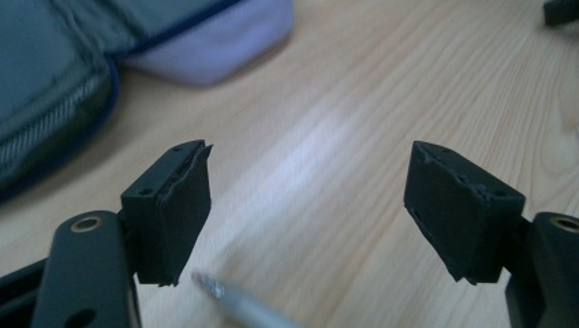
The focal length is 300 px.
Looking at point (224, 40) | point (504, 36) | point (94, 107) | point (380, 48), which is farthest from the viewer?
point (504, 36)

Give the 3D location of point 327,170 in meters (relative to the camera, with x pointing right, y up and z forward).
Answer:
(0.021, -0.003, 0.163)

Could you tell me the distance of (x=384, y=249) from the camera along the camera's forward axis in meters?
0.144

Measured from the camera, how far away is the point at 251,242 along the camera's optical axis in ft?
0.462

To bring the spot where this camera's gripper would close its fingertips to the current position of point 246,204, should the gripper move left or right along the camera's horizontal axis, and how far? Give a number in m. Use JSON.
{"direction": "left", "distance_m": 0.032}

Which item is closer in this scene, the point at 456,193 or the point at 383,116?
the point at 456,193

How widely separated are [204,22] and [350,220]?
0.449ft

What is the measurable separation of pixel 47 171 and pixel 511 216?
7.39 inches

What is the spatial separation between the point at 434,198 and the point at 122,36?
7.27 inches

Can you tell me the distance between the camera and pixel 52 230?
13.7cm

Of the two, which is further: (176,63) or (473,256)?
(176,63)

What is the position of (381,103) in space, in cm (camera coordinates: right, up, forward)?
(5.9, 3.9, 19.1)

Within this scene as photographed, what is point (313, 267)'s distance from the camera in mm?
138

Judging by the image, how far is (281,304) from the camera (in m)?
0.129

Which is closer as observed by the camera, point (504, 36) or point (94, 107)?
point (94, 107)

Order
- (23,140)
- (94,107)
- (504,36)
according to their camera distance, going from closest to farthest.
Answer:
(23,140)
(94,107)
(504,36)

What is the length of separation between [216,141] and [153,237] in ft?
0.329

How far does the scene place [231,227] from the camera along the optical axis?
0.144m

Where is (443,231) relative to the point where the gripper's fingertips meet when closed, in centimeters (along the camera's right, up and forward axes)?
(3.4, -1.7, -2.7)

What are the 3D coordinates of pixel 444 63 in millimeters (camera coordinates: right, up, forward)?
(113, 73, 215)

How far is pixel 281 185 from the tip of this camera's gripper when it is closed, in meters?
0.048

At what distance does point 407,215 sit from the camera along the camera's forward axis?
0.154 m

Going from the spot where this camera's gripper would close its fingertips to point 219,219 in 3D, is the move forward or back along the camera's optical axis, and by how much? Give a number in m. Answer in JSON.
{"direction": "forward", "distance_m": 0.033}

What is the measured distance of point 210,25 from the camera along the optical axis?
170 millimetres

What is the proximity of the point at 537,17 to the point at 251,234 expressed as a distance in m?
0.306

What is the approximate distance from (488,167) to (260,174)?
133 mm

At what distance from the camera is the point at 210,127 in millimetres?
171
